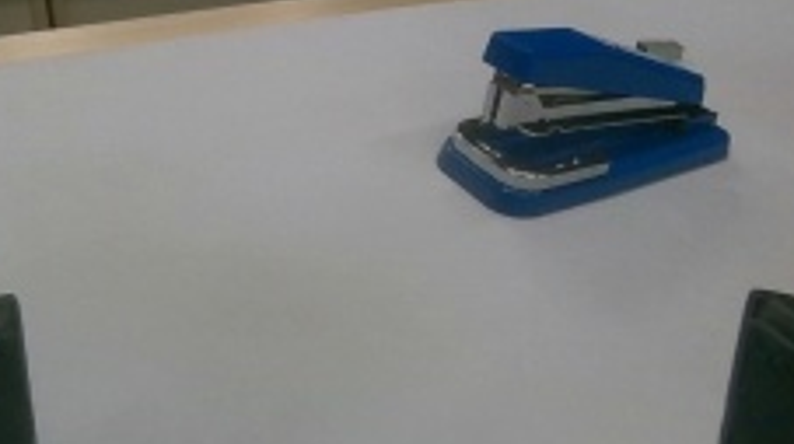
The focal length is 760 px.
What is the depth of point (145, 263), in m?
0.261
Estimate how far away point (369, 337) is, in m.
0.238
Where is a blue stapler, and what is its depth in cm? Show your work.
Location: (596, 124)
Edges: (441, 147), (689, 73)
Size in pixels = √((689 − 441)² + (147 − 73)²) = 259 px
Actual size ≈ 11.1 cm
Distance from the camera = focal length × actual size ÷ size in pixels = 760 × 11.1 ÷ 259 = 32.6 cm
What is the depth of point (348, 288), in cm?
25.6
